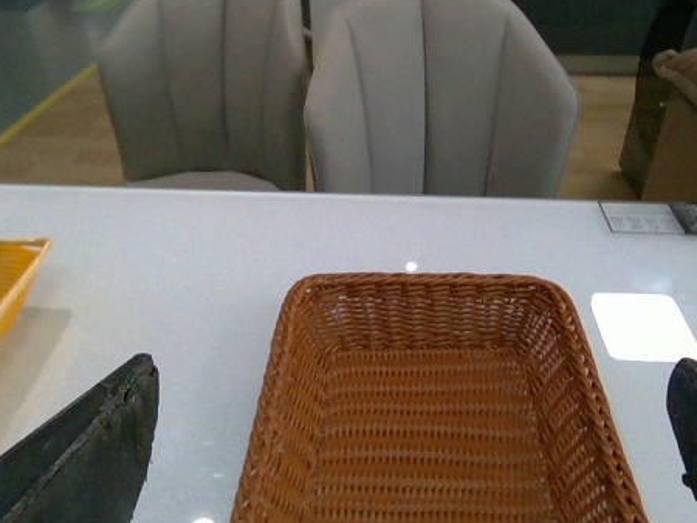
basket (x, y): column 409, row 285
closer one (the surface at column 405, row 184, the surface at column 690, row 288): The surface at column 690, row 288.
the surface at column 42, row 232 z distance from camera: 758 mm.
